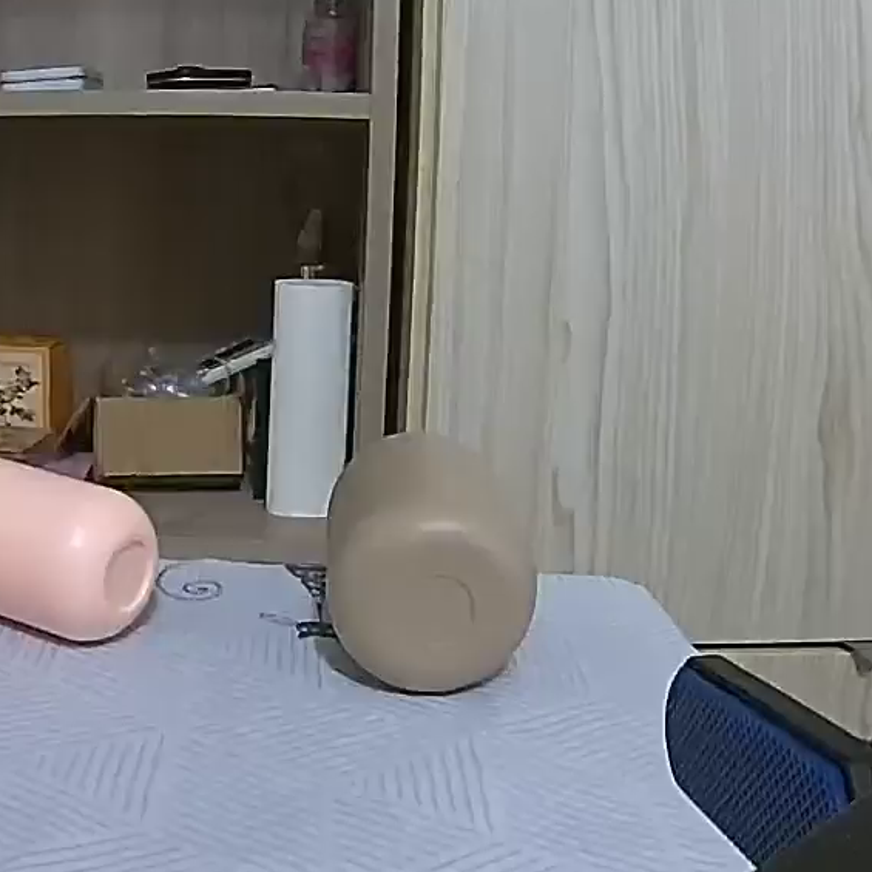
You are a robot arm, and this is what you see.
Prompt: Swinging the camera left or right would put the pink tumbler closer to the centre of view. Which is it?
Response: Left.

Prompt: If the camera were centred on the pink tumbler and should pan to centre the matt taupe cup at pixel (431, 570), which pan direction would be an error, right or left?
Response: Left.

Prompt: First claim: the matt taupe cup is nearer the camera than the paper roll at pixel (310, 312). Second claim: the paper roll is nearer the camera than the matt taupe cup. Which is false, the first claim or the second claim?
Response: The second claim.

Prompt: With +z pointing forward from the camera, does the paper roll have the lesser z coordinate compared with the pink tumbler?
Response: No.

